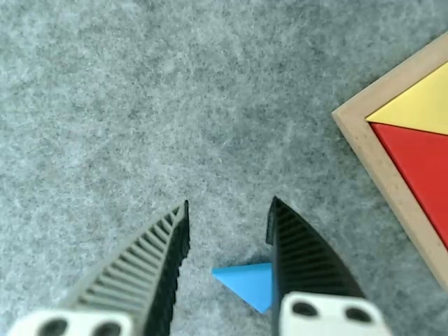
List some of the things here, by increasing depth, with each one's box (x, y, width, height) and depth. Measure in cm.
1. yellow triangle block: [367, 63, 81, 72]; 14.8 cm
2. wooden tangram puzzle tray: [333, 33, 115, 255]; 15.0 cm
3. red triangle block: [370, 123, 78, 125]; 15.2 cm
4. blue triangle block: [212, 263, 60, 50]; 16.1 cm

